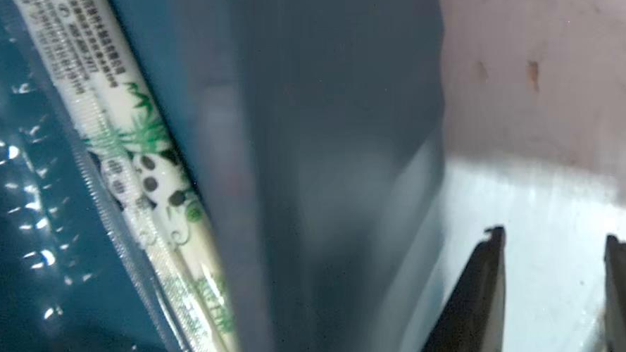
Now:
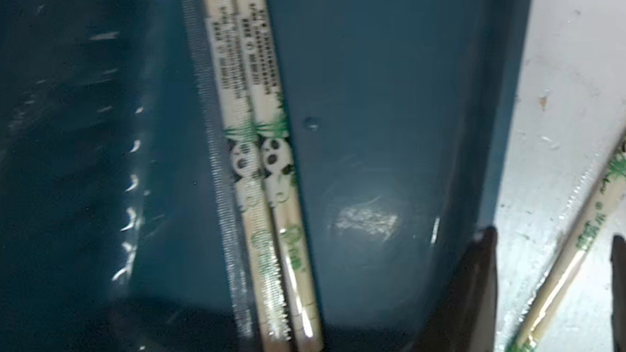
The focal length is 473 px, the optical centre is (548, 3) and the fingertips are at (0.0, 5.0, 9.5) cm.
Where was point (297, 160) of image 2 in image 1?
[194, 180]
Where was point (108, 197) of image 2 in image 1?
out of view
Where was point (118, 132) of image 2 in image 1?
out of view
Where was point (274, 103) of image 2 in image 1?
[128, 100]
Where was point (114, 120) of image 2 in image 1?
out of view
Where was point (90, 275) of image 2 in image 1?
[2, 313]
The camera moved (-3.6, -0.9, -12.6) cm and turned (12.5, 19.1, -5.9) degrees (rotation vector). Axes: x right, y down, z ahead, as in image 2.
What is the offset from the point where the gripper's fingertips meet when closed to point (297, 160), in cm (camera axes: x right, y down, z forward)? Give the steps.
Same point in image 1: (194, 180)
Lens distortion: small
Corrected for the turn = (194, 180) rotated by (-12.5, -19.1, 5.9) degrees = (-287, 362)
Shift in x = -287 − 297 = -584 px
Pixels from centre = -287 − 548 = -835 px
Depth = (focal length × move right − pixels from centre × move ahead) / shift = (473 × (-3.6) − (-835) × (-12.6)) / (-584) = (-1702.8 − 10521) / (-584) = -12223.8 / (-584) = 20.9 cm
Right of the camera ≈ -11.1 cm
Down from the camera ≈ 6.5 cm
Offset = (right, down, depth) − fingertips = (-11.1, 6.5, 20.9) − (0.0, 5.0, 9.5) = (-11.1, 1.5, 11.4) cm
Would the fingertips close on that exact spot? no
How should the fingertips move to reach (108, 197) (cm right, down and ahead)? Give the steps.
Same point in image 1: out of view, so can't triangulate
Depth by eye ≈ 19.1 cm
Right of the camera ≈ -17.8 cm
Down from the camera ≈ 7.4 cm
Offset = (right, down, depth) − fingertips = (-17.8, 7.4, 19.1) − (0.0, 5.0, 9.5) = (-17.8, 2.4, 9.6) cm
Would the fingertips close on that exact spot? no
